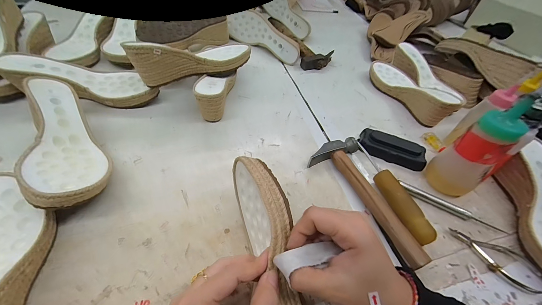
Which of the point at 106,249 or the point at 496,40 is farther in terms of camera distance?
the point at 496,40

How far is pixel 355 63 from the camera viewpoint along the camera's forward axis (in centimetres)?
61.8

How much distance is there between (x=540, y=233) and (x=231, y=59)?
524mm

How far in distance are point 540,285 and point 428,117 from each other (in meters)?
0.284

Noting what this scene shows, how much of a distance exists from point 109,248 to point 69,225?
0.060 meters

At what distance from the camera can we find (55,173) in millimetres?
249

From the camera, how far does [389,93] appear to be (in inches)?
20.61

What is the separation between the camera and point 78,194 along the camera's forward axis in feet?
0.752

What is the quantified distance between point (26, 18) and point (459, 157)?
0.796 m

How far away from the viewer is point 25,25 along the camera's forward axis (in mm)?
440

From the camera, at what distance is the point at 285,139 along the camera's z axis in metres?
0.397

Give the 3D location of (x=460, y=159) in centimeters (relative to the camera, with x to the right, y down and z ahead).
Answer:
(25.8, 0.9, 31.3)

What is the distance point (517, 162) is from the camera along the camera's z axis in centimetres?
34.4

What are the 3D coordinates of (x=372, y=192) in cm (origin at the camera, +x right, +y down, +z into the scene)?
(14.2, 5.6, 31.8)

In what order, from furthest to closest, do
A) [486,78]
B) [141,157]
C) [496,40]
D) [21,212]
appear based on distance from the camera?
1. [496,40]
2. [486,78]
3. [141,157]
4. [21,212]

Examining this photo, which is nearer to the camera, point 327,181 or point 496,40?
point 327,181

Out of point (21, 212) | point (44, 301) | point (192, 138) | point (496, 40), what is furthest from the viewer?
point (496, 40)

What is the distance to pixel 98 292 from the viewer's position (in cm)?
22.1

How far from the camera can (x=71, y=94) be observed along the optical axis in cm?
33.2

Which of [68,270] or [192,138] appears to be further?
[192,138]

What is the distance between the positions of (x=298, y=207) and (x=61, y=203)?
25.7cm

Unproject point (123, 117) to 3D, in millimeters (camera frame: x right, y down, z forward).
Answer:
(-249, -59, 387)

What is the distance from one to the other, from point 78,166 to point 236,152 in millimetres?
196
